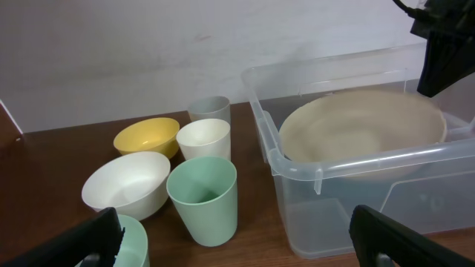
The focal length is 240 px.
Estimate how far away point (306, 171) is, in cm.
16.5
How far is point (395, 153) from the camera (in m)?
0.168
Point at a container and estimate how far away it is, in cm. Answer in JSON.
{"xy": [421, 193], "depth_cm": 20.0}
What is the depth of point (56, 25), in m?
0.509
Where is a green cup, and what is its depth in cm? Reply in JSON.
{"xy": [202, 185], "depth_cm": 29.6}
